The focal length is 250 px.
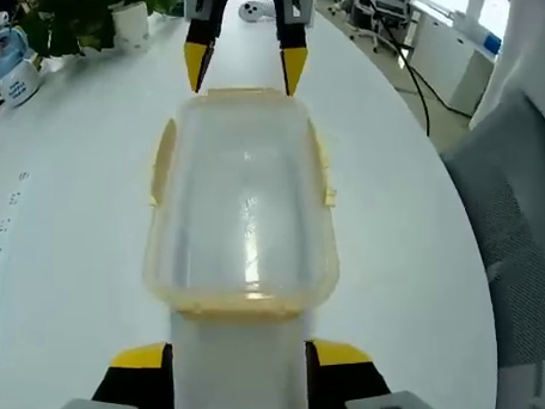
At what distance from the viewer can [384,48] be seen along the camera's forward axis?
8.176ft

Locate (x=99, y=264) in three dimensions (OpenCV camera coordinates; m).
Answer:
(-0.154, 0.052, 0.184)

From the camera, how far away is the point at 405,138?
0.313 m

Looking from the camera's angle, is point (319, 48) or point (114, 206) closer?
point (114, 206)

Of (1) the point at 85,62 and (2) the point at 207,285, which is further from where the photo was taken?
(1) the point at 85,62

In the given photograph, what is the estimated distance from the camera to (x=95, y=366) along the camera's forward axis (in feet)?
0.447

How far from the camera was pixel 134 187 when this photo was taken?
0.230 meters

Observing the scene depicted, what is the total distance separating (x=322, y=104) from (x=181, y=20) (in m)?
0.519

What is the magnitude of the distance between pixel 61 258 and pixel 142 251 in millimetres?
96

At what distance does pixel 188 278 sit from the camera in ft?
0.621

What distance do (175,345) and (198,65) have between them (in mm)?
220

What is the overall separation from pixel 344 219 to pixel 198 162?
6.16 inches

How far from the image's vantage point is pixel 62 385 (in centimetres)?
11.7

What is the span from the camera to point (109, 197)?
22.1 centimetres

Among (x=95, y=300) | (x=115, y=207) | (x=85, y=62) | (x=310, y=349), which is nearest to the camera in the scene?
(x=310, y=349)

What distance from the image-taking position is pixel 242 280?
0.634ft

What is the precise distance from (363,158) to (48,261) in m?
0.364

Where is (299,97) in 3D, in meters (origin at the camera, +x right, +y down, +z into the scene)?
(0.040, -0.149, 0.330)

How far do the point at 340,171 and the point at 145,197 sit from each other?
0.660 ft

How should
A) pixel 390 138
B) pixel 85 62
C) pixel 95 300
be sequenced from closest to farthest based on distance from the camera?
pixel 95 300, pixel 390 138, pixel 85 62

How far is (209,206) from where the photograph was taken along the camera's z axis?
8.91 inches

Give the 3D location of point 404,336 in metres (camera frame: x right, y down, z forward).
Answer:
(0.120, 0.111, 0.178)

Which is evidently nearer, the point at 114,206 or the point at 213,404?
the point at 213,404
